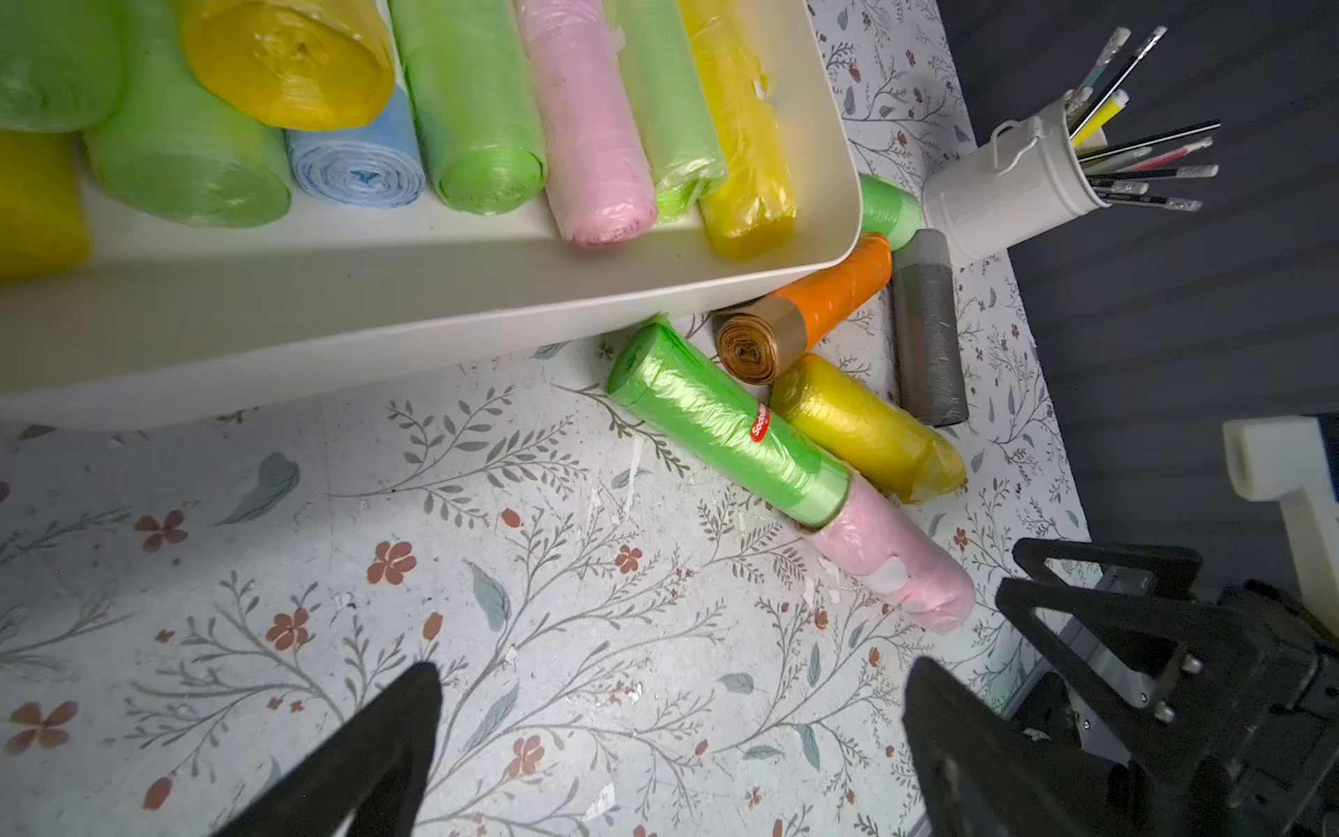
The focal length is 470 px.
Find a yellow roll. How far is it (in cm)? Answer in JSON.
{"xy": [295, 62], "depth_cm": 13.5}
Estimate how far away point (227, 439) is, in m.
0.167
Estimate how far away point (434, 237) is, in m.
0.211
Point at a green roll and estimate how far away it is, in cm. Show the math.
Location: (667, 381)
Edges: (705, 461), (756, 400)
Size in pixels = sqrt((756 - 705)^2 + (461 - 400)^2) = 80 px
Real size: about 4.0 cm
Depth = focal length * real size / size in pixels = 470 * 4.0 / 80 = 23.5 cm
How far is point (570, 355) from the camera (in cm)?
24.0
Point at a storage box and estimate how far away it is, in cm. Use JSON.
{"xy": [197, 323], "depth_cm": 16.4}
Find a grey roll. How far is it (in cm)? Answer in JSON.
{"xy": [932, 385], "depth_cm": 35.2}
